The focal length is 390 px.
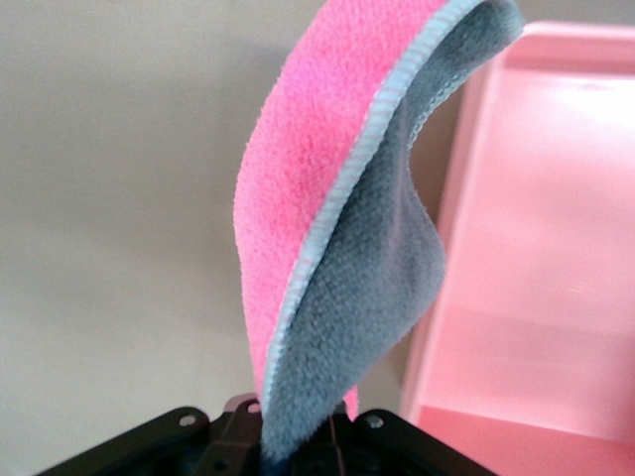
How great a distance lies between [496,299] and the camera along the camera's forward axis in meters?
0.315

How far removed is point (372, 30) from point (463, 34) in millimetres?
55

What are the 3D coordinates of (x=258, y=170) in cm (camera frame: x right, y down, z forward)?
(-1.7, -1.9, 10.6)

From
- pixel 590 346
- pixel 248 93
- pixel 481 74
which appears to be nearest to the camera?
pixel 481 74

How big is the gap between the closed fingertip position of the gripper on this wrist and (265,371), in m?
0.064

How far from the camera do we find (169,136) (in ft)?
0.988

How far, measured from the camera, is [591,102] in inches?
9.73

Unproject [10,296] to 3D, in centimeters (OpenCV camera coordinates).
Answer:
(-32.4, 5.9, 39.8)

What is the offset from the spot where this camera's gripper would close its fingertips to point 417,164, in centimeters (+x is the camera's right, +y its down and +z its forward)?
(8.2, -11.5, 11.9)

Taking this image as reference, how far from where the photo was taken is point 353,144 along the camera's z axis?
9.3 cm

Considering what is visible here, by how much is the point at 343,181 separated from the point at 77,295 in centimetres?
38.7

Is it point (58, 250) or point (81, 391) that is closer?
point (58, 250)

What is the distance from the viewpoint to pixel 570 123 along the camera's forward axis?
25.4 cm

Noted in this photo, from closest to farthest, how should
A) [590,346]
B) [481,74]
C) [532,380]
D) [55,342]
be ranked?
[481,74] < [590,346] < [532,380] < [55,342]

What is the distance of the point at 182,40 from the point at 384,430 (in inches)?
11.06

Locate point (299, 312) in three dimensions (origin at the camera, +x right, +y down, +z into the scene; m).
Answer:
(-0.006, 0.020, 0.105)

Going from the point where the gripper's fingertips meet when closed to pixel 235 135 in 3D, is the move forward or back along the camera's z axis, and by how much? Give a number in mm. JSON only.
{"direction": "forward", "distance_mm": 129}

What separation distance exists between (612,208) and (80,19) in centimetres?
40.7

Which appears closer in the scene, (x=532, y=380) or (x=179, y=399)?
(x=532, y=380)

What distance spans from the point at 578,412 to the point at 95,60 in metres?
0.501

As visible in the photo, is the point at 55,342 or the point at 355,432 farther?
the point at 55,342

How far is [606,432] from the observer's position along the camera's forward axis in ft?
1.137

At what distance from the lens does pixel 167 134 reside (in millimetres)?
301

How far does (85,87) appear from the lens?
11.66 inches

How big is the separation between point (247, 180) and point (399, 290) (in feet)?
0.190

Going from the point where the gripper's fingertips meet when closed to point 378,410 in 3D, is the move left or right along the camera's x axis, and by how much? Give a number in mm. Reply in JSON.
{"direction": "right", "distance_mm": 28}

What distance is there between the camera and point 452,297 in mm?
320
